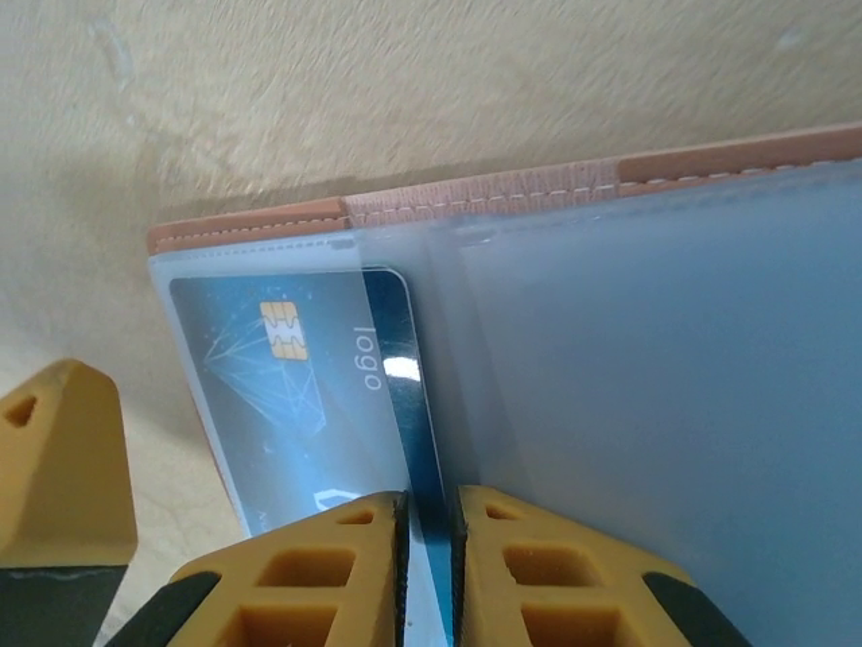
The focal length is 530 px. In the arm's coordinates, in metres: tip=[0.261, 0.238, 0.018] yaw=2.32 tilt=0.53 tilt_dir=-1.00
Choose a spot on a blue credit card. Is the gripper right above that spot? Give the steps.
Blue credit card: at (310, 390)
Where the gripper would land: (436, 506)
Error right in the image ≈ -0.027 m
Error up in the image ≈ 0.016 m
Image right, in the arm's axes = (cos(yaw), sin(yaw)) = (cos(2.32), sin(2.32)) = (-0.681, 0.732)
Image up, in the arm's axes = (-sin(yaw), cos(yaw)) = (-0.732, -0.681)
Move = error right * image right + error up * image up = -0.027 * (-0.681, 0.732) + 0.016 * (-0.732, -0.681) = (0.007, -0.031) m
Goal = tip + move = (0.261, 0.238) + (0.007, -0.031) = (0.268, 0.207) m
Distance to move = sqrt(0.007^2 + (-0.031)^2) = 0.032 m
Lined up (within 0.02 m)? 0.032 >= 0.02, so no
